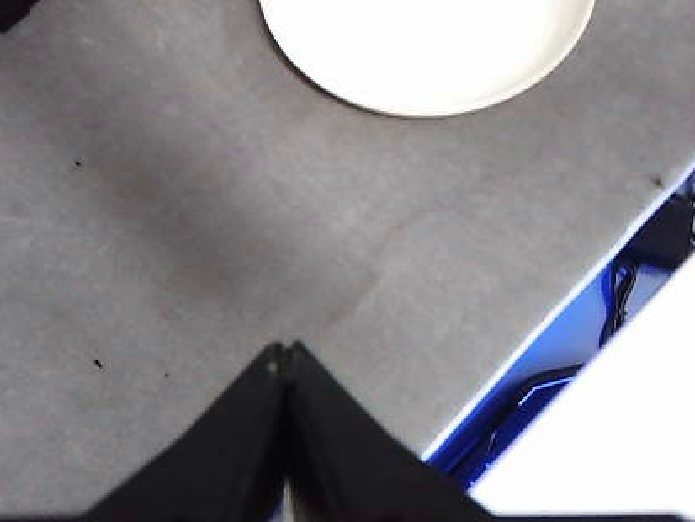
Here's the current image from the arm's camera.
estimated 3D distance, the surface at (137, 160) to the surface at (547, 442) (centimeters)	27.2
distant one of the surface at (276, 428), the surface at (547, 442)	surface at (547, 442)
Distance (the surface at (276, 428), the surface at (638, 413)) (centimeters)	32.9
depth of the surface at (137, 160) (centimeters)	44.5
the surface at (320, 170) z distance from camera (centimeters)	44.2
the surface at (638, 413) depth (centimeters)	39.5
